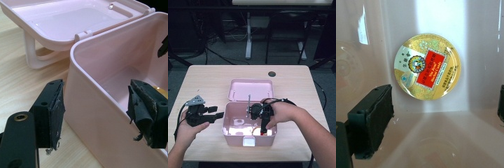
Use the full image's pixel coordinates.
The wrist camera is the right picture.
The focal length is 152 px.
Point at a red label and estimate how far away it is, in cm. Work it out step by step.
Location: (428, 66)
Endpoints: (424, 85), (437, 53)
Size in pixels = √((437 - 424)² + (85 - 53)²) = 35 px
True size ≈ 3.5 cm
Depth = focal length × true size / size in pixels = 152 × 3.5 / 35 = 15.2 cm
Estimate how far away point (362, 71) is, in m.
0.18
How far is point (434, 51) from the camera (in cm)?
15.1
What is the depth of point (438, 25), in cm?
16.9
